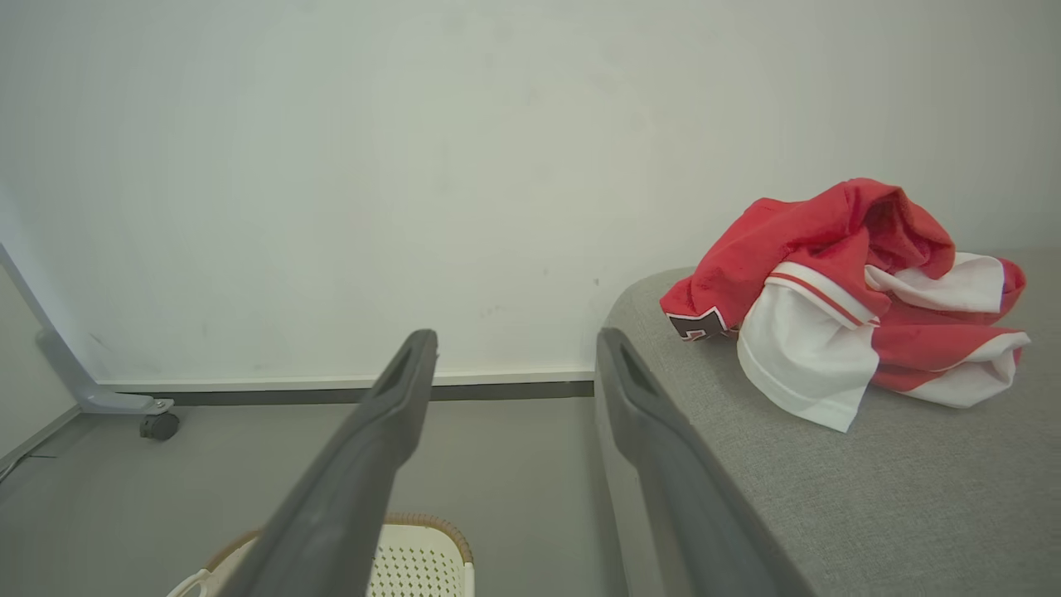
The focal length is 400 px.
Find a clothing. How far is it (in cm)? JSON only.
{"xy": [834, 272], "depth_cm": 24.8}
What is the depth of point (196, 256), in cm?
69.2
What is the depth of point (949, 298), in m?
0.26
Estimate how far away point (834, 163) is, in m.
0.58
